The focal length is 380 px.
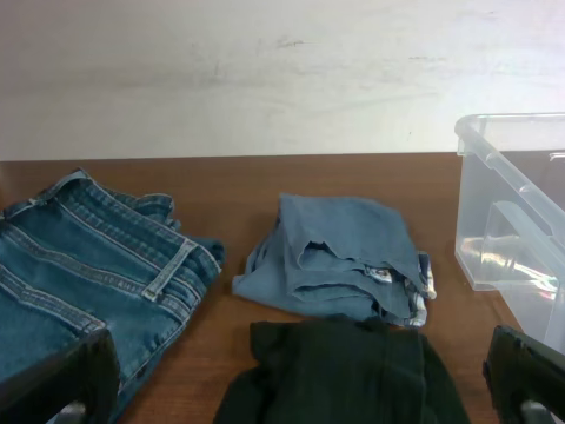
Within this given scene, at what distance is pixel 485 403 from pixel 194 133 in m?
0.533

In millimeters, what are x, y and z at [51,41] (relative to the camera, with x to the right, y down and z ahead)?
(-332, -245, 568)

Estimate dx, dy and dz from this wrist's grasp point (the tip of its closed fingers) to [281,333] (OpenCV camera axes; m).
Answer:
(-0.005, 0.053, 0.179)

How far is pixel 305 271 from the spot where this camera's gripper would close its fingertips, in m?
0.218

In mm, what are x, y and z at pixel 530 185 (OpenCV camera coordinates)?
(151, -16, 223)

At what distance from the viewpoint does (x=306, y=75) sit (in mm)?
564

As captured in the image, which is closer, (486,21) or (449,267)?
(449,267)

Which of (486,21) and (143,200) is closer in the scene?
(143,200)

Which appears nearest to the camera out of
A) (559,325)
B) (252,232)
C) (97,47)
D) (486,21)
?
(559,325)

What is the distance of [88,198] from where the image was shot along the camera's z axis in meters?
0.399

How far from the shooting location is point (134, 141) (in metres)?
0.641

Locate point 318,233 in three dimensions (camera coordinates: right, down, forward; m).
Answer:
(0.031, 0.019, 0.325)

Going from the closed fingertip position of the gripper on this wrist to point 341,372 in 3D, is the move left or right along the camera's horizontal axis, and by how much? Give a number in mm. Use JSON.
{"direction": "right", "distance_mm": 28}

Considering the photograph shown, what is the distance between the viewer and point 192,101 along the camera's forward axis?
1.964 feet

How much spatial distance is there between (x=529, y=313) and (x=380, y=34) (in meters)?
0.412

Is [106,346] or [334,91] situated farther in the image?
[334,91]

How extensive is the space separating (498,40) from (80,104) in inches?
24.81

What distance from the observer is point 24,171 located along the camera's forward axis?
2.093 feet

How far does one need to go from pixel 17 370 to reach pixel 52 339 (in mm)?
26

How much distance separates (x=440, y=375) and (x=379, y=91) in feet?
1.434

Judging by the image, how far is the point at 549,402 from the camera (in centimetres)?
6.9

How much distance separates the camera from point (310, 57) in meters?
0.550

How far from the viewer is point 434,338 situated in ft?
0.985

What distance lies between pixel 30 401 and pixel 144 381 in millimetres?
240

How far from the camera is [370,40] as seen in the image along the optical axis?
0.530m

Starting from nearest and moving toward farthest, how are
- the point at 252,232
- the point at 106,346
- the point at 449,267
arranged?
1. the point at 106,346
2. the point at 449,267
3. the point at 252,232

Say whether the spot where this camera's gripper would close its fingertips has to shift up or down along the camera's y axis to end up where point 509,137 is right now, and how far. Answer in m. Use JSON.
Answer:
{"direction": "up", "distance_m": 0.102}
